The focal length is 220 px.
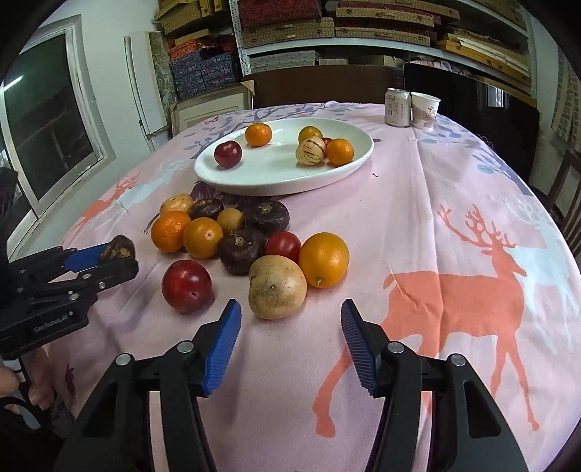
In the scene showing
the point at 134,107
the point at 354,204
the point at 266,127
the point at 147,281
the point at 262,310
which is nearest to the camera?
the point at 262,310

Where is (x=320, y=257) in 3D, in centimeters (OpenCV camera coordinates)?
(1.9, 0.7, 14.7)

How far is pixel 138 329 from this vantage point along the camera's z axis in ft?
0.479

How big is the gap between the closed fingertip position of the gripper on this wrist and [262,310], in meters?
0.019

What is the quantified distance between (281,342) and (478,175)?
34.8 cm

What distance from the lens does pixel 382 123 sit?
0.440 meters

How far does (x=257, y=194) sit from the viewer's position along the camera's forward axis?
9.03 inches

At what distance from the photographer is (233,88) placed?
1.079 m

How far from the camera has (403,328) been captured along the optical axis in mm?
125

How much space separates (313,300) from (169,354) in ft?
0.343

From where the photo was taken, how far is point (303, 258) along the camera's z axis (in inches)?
5.98

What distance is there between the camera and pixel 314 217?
219 mm

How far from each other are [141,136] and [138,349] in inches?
61.49

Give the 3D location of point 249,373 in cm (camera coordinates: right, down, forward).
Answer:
(-2.6, 7.6, 11.8)

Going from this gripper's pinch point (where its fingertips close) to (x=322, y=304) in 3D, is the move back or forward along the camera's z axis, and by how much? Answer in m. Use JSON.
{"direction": "forward", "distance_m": 0.020}

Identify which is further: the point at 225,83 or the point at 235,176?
the point at 225,83

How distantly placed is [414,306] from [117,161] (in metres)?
1.560

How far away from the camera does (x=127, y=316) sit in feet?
0.511

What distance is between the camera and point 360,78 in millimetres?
916

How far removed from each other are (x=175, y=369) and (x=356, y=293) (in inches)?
4.94

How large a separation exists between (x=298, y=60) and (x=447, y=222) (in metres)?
1.319

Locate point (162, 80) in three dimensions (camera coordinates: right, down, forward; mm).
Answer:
(-937, -1211, 1067)

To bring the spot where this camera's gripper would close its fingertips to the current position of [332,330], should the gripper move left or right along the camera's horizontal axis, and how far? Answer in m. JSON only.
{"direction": "right", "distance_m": 0.024}

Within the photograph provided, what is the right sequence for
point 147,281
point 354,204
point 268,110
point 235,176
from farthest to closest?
point 268,110
point 235,176
point 354,204
point 147,281

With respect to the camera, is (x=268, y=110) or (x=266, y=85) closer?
(x=268, y=110)

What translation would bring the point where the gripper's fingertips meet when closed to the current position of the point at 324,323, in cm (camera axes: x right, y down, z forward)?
(2.0, 1.3, 0.9)

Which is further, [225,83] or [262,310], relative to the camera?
[225,83]
